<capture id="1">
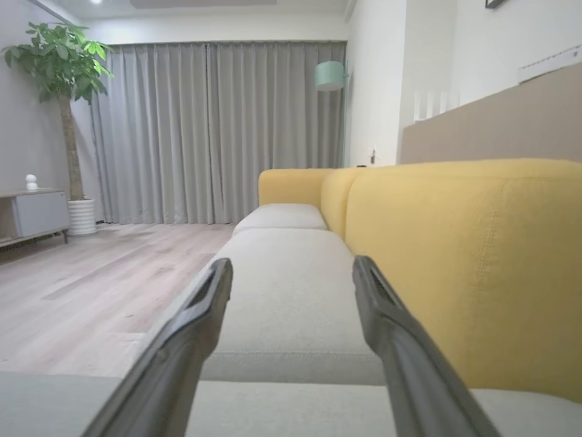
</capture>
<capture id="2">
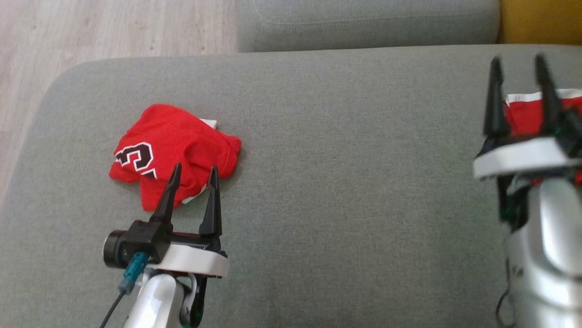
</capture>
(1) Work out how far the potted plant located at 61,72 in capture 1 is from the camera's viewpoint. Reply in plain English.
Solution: I'd say 2.75 m.
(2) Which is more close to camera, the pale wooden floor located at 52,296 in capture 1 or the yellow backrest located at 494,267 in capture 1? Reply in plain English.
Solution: The yellow backrest is nearer the lens.
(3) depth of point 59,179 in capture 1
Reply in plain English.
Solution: Depth: 3.00 m.
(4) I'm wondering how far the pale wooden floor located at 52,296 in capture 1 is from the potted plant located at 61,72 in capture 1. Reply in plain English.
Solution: roughly 2.28 m
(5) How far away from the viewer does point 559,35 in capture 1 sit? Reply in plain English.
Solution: 0.98 m, roughly.
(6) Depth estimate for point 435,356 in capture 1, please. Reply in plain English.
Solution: Depth: 0.07 m.
